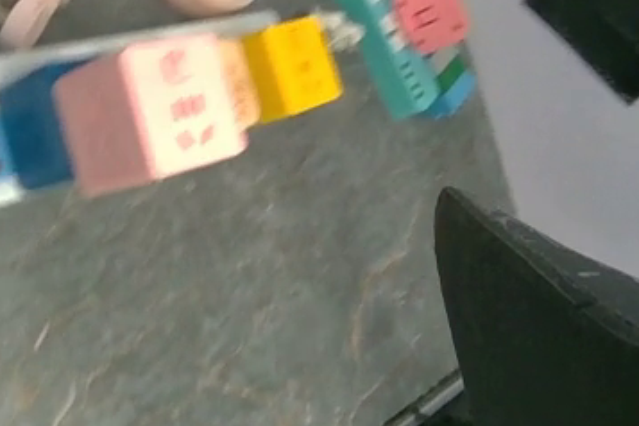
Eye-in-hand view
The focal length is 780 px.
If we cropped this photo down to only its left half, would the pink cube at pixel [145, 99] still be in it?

Yes

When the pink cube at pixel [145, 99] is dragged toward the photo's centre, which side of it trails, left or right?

Left

